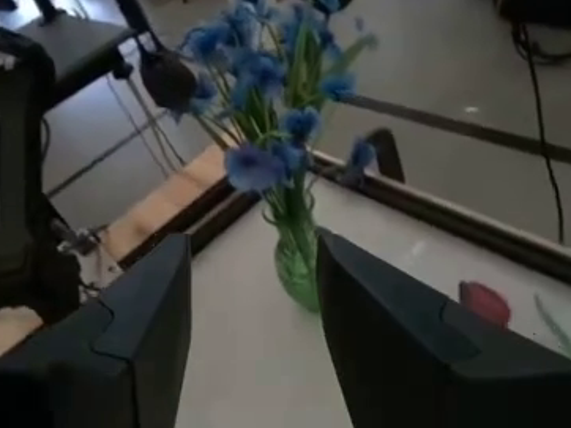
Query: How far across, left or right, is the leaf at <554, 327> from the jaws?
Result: right by 11.0 in
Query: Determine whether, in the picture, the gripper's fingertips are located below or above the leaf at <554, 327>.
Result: above
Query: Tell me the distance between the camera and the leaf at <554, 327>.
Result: approx. 17.0 in
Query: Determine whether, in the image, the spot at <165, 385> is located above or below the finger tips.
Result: below
